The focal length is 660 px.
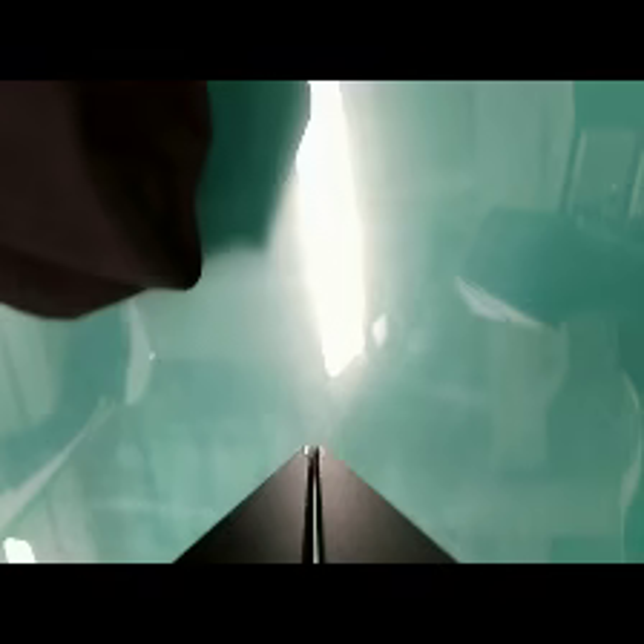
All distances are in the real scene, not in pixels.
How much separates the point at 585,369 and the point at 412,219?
7.9 cm

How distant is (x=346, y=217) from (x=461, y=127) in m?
0.049

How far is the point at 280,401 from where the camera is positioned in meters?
0.279

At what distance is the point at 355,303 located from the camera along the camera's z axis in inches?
9.86

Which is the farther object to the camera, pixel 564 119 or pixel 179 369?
pixel 179 369

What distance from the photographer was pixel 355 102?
223 millimetres

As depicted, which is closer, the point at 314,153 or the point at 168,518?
the point at 314,153

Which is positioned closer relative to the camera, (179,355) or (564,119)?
(564,119)

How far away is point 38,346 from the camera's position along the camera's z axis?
31.6 centimetres

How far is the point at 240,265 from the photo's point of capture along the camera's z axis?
0.262 metres

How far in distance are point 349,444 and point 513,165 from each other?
0.409 ft

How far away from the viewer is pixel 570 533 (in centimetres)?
25.4

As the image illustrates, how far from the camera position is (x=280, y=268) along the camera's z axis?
0.256 metres

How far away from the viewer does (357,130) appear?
0.226m

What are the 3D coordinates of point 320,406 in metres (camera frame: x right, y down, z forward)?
(0.017, 0.020, 0.273)

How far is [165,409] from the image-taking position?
303mm

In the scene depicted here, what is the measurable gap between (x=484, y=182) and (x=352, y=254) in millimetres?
52

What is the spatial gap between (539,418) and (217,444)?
137 mm

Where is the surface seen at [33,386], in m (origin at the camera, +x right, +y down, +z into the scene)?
(-0.122, 0.014, 0.327)

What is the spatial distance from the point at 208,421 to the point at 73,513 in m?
0.109

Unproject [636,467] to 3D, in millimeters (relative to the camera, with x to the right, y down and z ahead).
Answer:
(127, 39, 236)
